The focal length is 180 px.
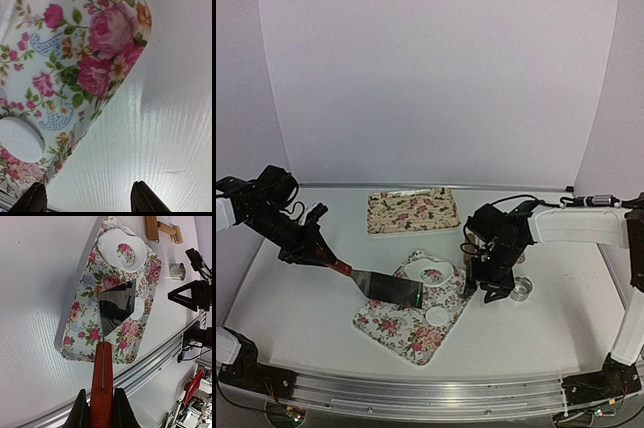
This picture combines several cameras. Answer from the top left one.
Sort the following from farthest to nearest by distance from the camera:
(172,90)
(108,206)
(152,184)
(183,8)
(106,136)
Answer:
(108,206) → (152,184) → (106,136) → (172,90) → (183,8)

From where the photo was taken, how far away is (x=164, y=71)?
0.346ft

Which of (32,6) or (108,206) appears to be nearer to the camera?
(32,6)

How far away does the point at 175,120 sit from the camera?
121 mm

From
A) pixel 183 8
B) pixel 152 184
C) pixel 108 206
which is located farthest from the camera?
pixel 108 206

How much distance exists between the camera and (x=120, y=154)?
5.88 inches

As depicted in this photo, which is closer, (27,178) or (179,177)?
(179,177)

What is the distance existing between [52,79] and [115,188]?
0.421 ft

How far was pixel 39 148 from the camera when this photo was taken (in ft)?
0.50

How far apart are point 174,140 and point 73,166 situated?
10.0 centimetres

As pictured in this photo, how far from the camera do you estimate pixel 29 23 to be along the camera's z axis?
4.09 inches

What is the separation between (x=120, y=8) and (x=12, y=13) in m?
0.07

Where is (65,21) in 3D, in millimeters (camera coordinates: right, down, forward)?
(-24, -51, 100)

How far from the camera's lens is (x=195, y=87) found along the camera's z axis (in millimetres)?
106

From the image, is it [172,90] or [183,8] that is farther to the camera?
[172,90]

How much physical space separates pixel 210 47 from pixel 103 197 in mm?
184

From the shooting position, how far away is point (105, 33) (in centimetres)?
10.0

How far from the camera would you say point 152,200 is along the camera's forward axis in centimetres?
7.6

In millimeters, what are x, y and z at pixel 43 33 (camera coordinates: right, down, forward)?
(-40, -47, 106)

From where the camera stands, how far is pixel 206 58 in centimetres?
9.5

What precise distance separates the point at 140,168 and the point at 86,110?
74mm

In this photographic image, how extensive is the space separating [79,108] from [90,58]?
0.04 meters

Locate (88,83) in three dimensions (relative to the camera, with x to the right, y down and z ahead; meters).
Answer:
(-0.011, -0.015, 0.119)
